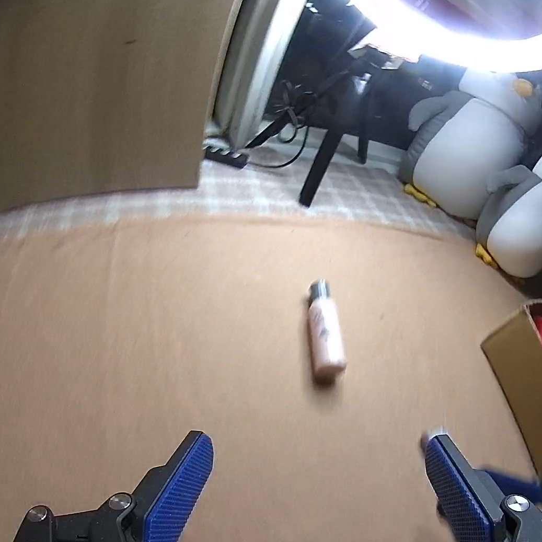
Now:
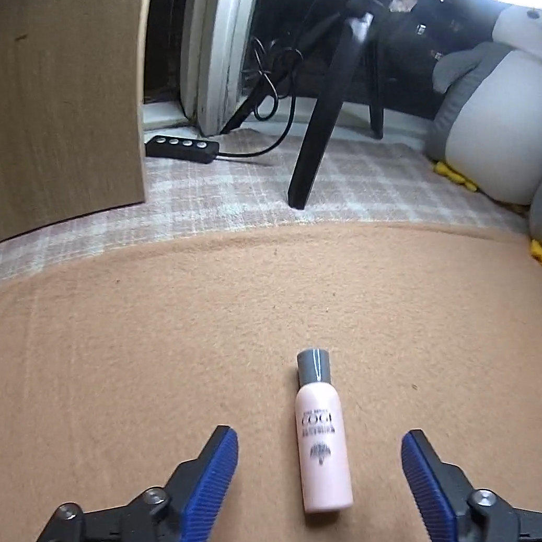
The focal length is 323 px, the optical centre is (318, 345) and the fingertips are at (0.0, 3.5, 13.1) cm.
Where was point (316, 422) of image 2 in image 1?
[323, 319]
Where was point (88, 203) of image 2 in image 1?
[156, 180]
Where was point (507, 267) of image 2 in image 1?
[454, 260]
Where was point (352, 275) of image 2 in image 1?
[341, 250]
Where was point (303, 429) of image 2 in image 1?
[314, 323]
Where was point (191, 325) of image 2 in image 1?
[237, 266]
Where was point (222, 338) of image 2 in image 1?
[259, 275]
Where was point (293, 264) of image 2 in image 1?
[304, 239]
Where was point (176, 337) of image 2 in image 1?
[228, 271]
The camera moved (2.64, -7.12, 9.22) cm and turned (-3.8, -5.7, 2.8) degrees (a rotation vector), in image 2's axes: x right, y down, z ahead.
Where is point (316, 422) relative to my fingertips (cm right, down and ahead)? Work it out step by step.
Match in image 1: (323, 319)
Lens distortion: small
Corrected for the turn = (323, 319) rotated by (3.8, 5.7, -2.8) degrees = (354, 296)
Shift in y = 296 − 422 = -126 px
Pixels from centre = 296 − 345 = -49 px
Depth = (focal length × move down − pixels from centre × move ahead) ÷ shift = (323 × (-7.12) − (-49) × 9.22) ÷ (-126) = (-2299.76 − (-451.78)) ÷ (-126) = -1847.98 ÷ (-126) = 14.7 cm
Right of the camera = (x − centre x) × depth ÷ focal length = (316 − 318) × 14.7 ÷ 323 = -0.1 cm
Down from the camera = (y − centre y) × depth ÷ focal length = (422 − 345) × 14.7 ÷ 323 = 3.5 cm
Offset = (right, down, depth) − fingertips = (-0.1, 3.5, 14.7) − (0.0, 3.5, 13.1) = (-0.1, 0.0, 1.6) cm
Between the fingers? no
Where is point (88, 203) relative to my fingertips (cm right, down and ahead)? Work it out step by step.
Match in image 1: (156, 180)
Lens distortion: too large to triangulate
Depth ≈ 18.5 cm
Right of the camera ≈ -17.9 cm
Down from the camera ≈ -11.1 cm
Offset = (right, down, depth) − fingertips = (-17.9, -11.1, 18.5) − (0.0, 3.5, 13.1) = (-17.9, -14.6, 5.4) cm
Between the fingers? no
